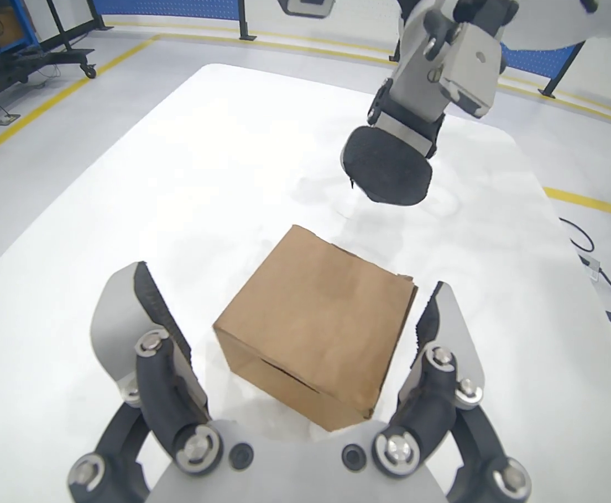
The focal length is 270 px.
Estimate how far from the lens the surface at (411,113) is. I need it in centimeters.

18.1 cm

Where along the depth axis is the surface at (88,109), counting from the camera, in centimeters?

157.1 cm

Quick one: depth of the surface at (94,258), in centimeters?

22.3 cm

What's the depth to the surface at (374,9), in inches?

91.5 in

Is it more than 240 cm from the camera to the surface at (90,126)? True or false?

false

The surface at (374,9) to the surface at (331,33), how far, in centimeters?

40.7 cm

